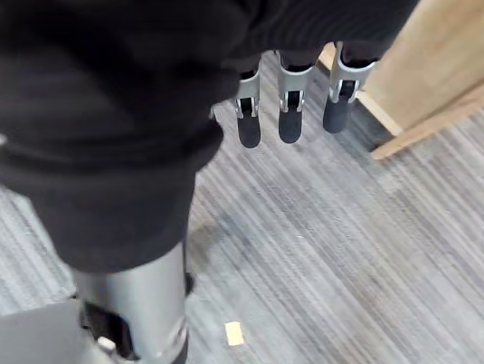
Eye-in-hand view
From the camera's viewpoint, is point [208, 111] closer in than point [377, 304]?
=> Yes.
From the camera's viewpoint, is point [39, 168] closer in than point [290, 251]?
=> Yes.
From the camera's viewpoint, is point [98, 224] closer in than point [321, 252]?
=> Yes.
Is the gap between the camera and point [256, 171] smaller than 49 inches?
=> Yes.
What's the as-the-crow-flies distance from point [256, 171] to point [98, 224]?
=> About 19.1 inches.
